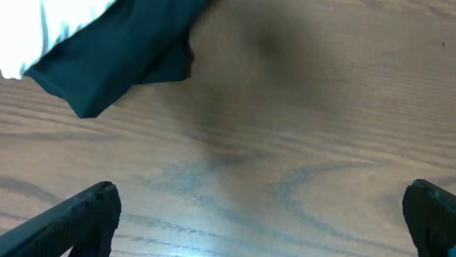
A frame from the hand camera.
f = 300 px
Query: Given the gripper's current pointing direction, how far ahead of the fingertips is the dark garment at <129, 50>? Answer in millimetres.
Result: 154
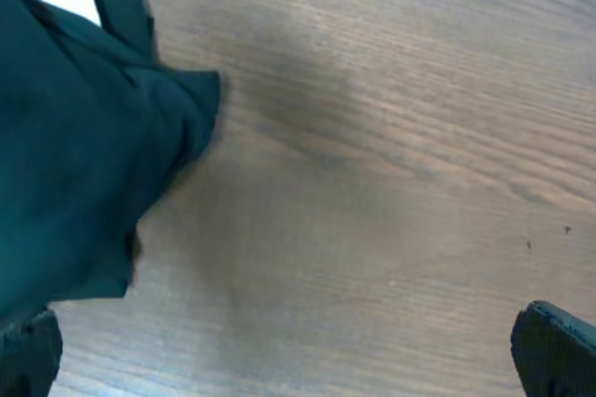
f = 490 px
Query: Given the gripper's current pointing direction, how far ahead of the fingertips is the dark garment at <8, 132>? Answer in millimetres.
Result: 156
